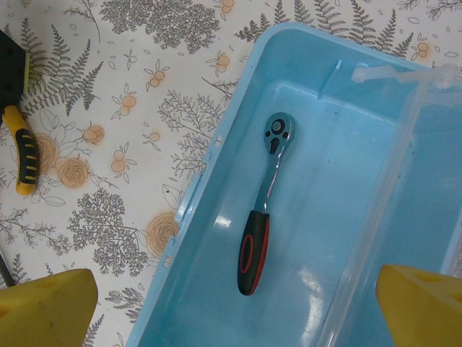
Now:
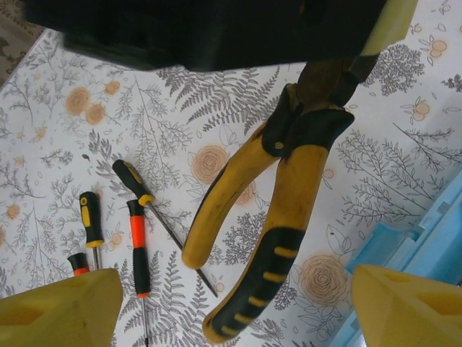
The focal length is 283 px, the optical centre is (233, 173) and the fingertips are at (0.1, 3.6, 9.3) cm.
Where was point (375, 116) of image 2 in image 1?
[185, 74]
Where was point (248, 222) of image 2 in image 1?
[89, 202]
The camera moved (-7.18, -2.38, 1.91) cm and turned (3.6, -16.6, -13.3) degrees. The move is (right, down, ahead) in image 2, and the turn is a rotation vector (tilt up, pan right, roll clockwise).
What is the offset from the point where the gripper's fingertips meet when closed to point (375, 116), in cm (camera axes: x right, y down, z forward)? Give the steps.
Match in image 1: (185, 74)
Lens distortion: small
With the camera's turn undone = (185, 74) rotated by (-3.6, 16.6, 13.3) degrees = (289, 94)
Parallax in x = 289 - 375 = -86 px
Pixels from centre = 289 - 233 = 56 px
Depth = (focal length * move right - pixels from centre * move ahead) / parallax = (283 * (-7.18) - 56 * 1.91) / (-86) = (-2031.94 - 106.96) / (-86) = -2138.9 / (-86) = 24.9 cm
Right of the camera = (x - centre x) * depth / focal length = (375 - 233) * 24.9 / 283 = 12.5 cm
Down from the camera = (y - centre y) * depth / focal length = (116 - 173) * 24.9 / 283 = -5.0 cm
Offset = (right, down, depth) - fingertips = (12.5, -5.0, 24.9) - (0.1, 3.6, 9.3) = (12.4, -8.6, 15.6) cm
Between the fingers? no
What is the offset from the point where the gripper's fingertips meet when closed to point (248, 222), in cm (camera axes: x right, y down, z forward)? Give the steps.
Match in image 1: (89, 202)
Lens distortion: small
With the camera's turn undone = (89, 202) rotated by (-3.6, 16.6, 13.3) degrees = (176, 194)
Parallax in x = 176 - 248 = -72 px
Pixels from centre = 176 - 233 = -57 px
Depth = (focal length * move right - pixels from centre * move ahead) / parallax = (283 * (-7.18) - (-57) * 1.91) / (-72) = (-2031.94 - (-108.87)) / (-72) = -1923.07 / (-72) = 26.7 cm
Right of the camera = (x - centre x) * depth / focal length = (248 - 233) * 26.7 / 283 = 1.4 cm
Down from the camera = (y - centre y) * depth / focal length = (222 - 173) * 26.7 / 283 = 4.6 cm
Offset = (right, down, depth) - fingertips = (1.4, 4.6, 26.7) - (0.1, 3.6, 9.3) = (1.3, 1.0, 17.4) cm
Between the fingers? no
